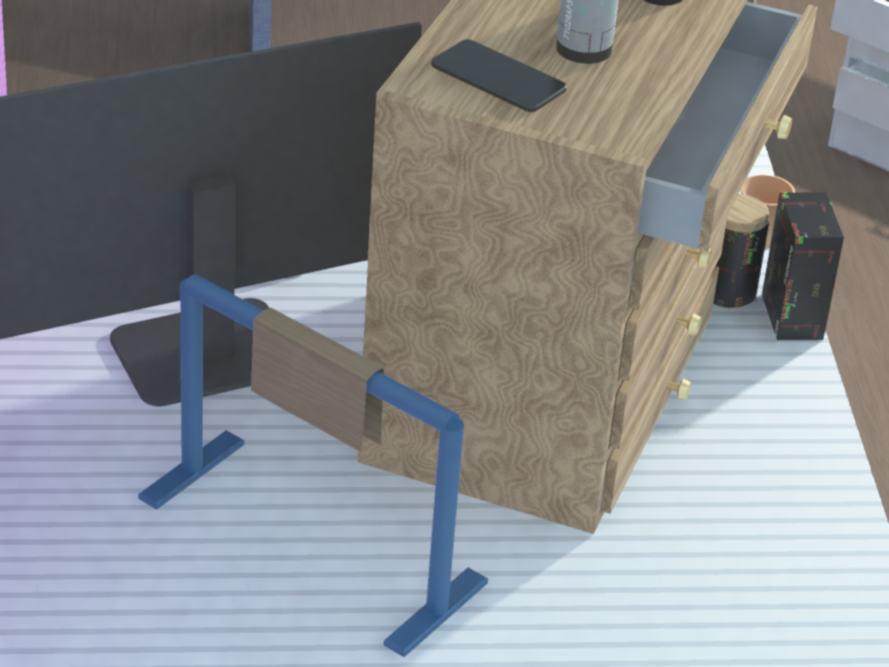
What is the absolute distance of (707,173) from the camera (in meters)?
2.768

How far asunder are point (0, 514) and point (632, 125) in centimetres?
89.0

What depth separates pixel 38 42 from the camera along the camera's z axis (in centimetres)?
519.0

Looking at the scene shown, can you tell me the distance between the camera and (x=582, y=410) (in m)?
2.811

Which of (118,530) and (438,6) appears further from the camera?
(438,6)

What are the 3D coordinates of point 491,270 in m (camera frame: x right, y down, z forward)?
(0.053, -0.071, 2.744)

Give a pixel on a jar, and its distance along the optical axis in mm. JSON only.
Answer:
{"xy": [742, 253], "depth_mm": 3230}

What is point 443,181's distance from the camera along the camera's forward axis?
269.8cm

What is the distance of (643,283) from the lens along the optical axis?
270.8cm

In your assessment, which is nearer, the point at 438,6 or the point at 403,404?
the point at 403,404

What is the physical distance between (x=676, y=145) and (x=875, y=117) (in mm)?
2175

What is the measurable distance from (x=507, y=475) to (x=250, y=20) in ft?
8.224

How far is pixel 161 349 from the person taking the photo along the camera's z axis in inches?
123.19

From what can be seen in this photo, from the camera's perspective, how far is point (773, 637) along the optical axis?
279.2 centimetres

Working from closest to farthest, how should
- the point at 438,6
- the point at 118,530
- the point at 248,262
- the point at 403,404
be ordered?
the point at 403,404
the point at 118,530
the point at 248,262
the point at 438,6

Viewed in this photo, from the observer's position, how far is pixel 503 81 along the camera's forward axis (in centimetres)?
269.2

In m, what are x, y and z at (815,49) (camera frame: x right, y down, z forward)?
(0.826, -0.632, 5.368)

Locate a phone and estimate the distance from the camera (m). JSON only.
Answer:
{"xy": [499, 75], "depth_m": 2.703}

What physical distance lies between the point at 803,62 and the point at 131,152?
0.822 meters
